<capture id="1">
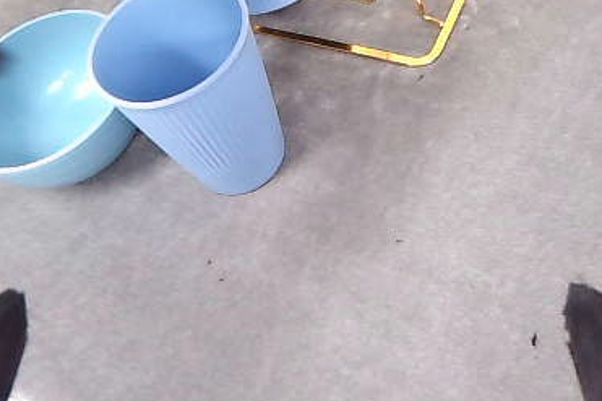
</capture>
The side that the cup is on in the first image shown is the left.
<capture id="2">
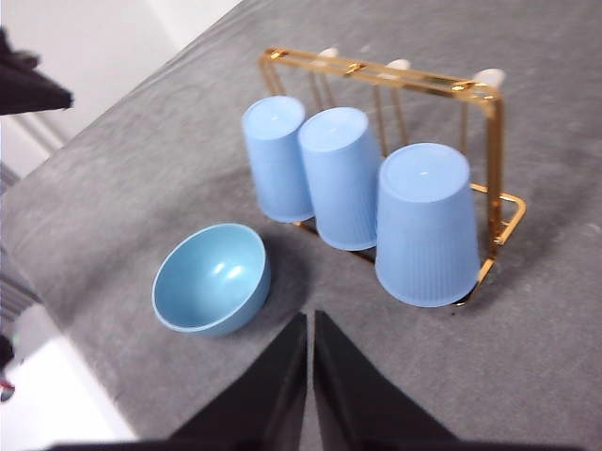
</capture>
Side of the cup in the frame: right.
